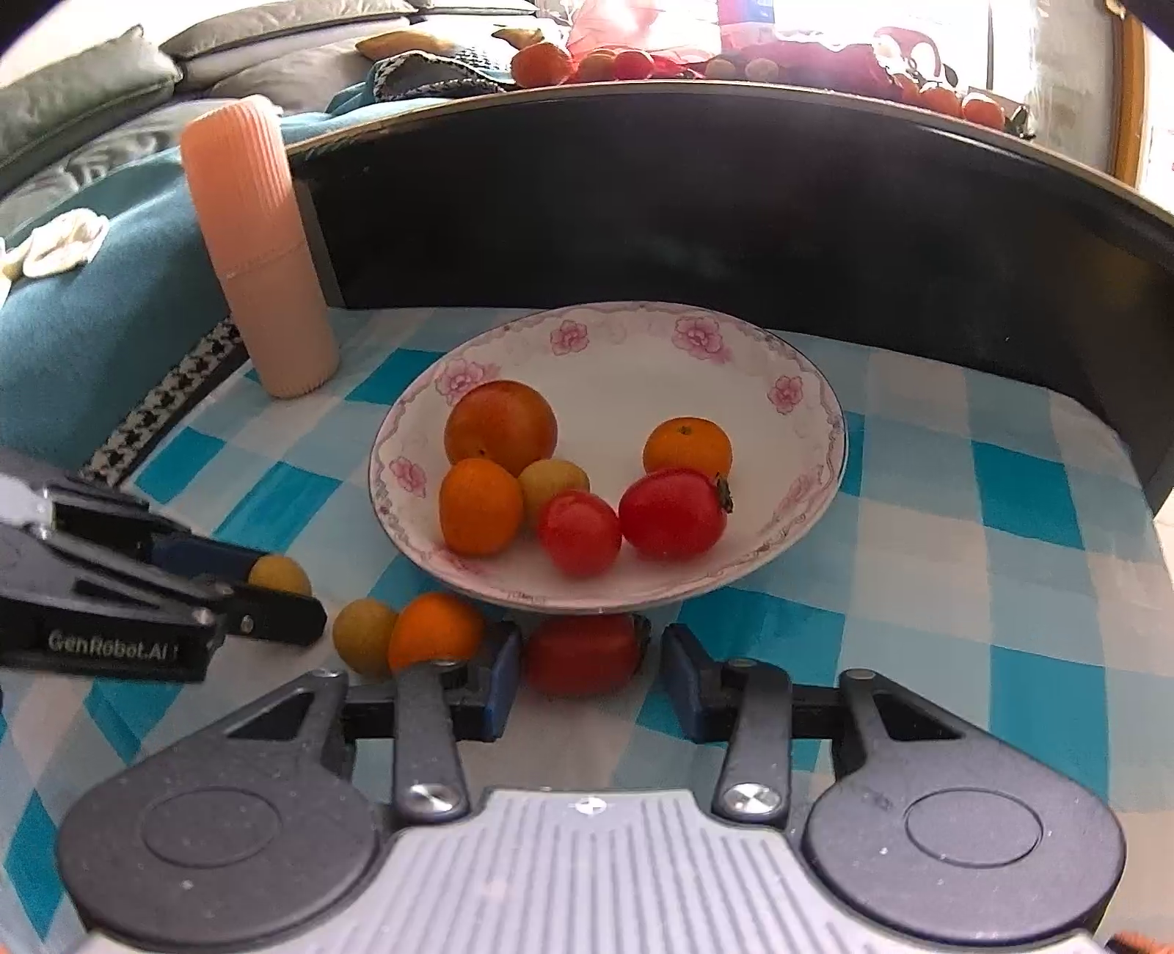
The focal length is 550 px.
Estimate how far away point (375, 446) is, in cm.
20.7
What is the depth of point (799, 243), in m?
0.238
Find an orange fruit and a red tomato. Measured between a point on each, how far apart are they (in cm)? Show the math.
Orange fruit: pixel (483, 505), depth ≈ 17.8 cm
Red tomato: pixel (580, 534), depth ≈ 17.0 cm
Offset across the image ≈ 3.4 cm
Depth offset = 17.8 - 17.0 = 0.8 cm
Total distance = sqrt(offset across the image^2 + depth offset^2) = sqrt(3.4^2 + 0.8^2) = 3.5 cm
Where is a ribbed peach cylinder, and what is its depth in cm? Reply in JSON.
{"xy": [230, 150], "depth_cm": 19.1}
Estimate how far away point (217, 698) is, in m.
0.168
